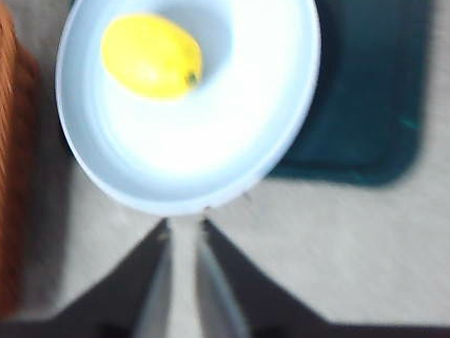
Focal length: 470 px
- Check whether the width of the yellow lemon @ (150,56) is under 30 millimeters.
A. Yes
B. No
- B
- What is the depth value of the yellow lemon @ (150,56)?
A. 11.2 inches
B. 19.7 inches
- A
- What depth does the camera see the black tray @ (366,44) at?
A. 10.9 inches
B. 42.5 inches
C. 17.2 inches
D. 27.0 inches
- A
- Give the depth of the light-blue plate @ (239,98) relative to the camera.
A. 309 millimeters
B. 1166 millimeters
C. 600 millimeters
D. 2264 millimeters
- A
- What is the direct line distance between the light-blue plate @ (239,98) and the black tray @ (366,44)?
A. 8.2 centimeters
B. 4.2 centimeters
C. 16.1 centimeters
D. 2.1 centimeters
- A
